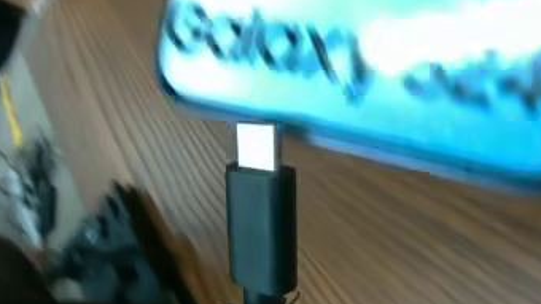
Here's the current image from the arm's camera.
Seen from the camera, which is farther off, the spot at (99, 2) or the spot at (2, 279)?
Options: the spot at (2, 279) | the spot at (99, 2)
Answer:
the spot at (99, 2)
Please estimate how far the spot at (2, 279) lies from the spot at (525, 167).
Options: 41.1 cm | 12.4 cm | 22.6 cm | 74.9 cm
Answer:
22.6 cm
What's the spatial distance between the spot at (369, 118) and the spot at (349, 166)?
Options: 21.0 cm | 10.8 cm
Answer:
21.0 cm
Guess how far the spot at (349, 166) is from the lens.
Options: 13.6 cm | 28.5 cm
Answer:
28.5 cm
